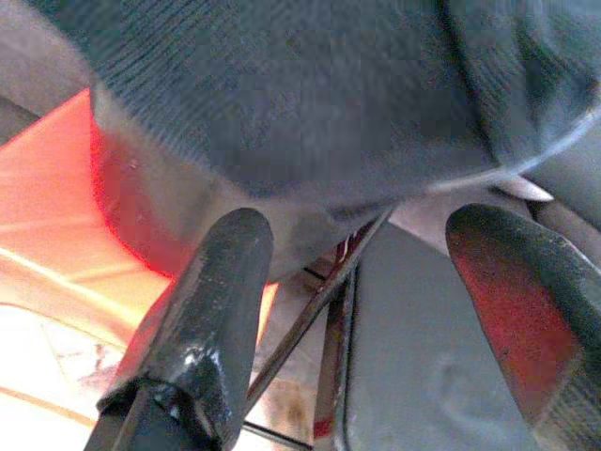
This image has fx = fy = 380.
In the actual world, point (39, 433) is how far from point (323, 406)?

17.9 inches

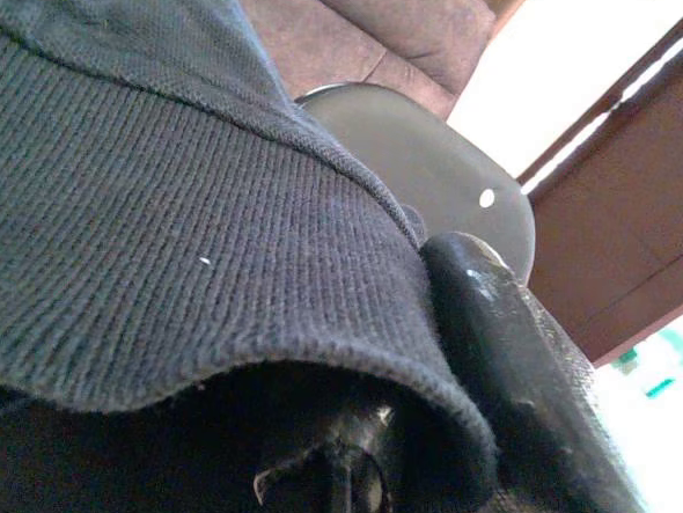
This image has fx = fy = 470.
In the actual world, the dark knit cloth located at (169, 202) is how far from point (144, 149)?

0.4 inches

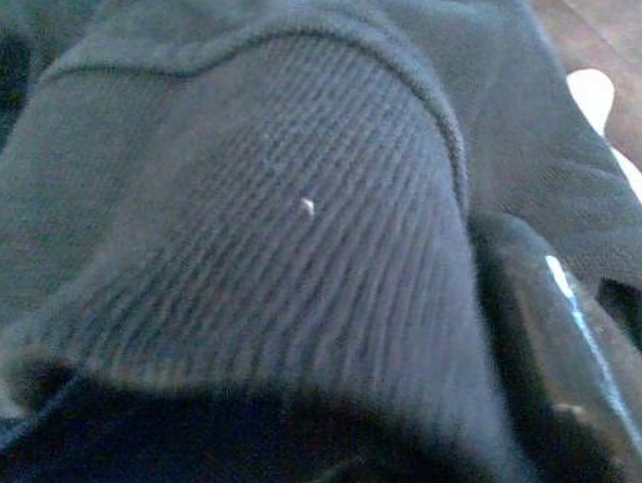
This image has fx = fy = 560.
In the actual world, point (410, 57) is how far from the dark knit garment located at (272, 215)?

1.2 inches

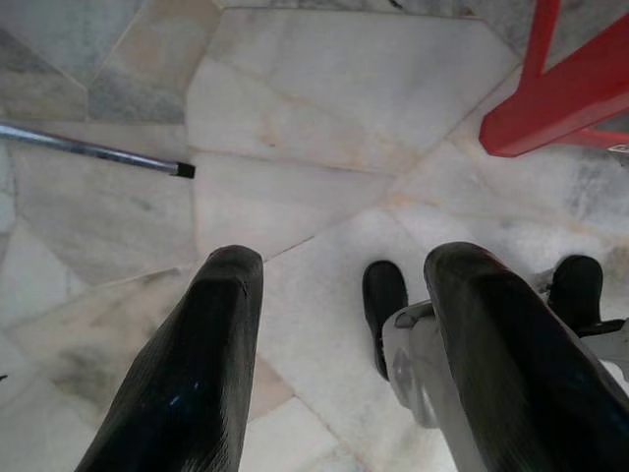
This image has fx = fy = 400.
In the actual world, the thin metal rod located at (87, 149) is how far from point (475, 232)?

22.8 inches

